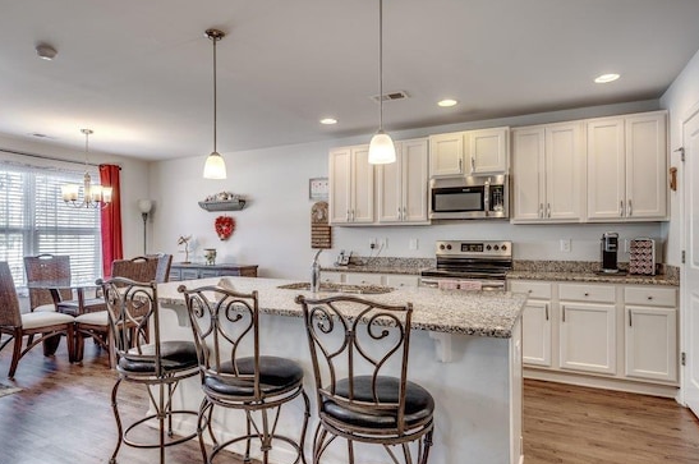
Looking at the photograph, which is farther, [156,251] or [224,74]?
[156,251]

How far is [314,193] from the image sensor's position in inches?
210

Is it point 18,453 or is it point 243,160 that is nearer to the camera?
point 18,453

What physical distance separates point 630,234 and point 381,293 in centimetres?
265

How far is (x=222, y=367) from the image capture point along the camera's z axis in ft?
6.50

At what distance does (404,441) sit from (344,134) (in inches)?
157

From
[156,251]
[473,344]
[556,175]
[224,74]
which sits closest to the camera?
[473,344]

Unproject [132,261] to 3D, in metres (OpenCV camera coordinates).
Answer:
(-2.07, 0.28, 4.12)

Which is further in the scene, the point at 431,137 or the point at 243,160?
the point at 243,160

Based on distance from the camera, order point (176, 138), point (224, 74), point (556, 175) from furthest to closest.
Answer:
point (176, 138), point (556, 175), point (224, 74)

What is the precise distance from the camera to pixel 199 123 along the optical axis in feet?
14.9

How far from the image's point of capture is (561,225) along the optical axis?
4.16 metres

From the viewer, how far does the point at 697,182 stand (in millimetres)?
2918

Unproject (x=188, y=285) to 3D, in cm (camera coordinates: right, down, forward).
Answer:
(-102, 34, 274)

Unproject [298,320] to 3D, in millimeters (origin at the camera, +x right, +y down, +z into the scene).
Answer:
(-267, 458, 2258)

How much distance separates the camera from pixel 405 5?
2316 mm

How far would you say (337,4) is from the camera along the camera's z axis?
2296 mm

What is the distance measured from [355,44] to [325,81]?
660 mm

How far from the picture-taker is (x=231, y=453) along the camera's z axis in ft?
7.90

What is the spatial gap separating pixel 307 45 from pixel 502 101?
6.35 feet

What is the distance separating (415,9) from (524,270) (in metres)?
2.78

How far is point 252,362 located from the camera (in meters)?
2.06

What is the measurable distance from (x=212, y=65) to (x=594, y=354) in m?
3.65
